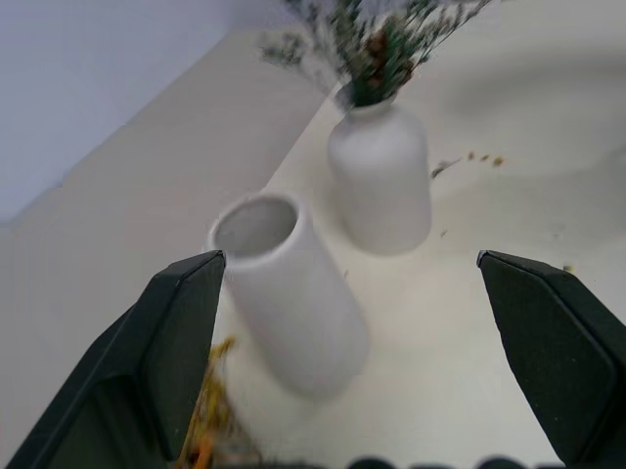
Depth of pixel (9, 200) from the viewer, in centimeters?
56.7 cm

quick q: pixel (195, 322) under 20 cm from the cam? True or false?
True

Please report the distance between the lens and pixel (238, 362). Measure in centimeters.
31.2 cm

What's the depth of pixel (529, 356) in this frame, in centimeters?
8.1 cm

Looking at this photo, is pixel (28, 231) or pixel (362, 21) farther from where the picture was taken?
Pixel (28, 231)

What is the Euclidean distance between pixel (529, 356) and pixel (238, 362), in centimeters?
26.7 cm

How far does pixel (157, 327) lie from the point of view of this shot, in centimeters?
6.5 cm

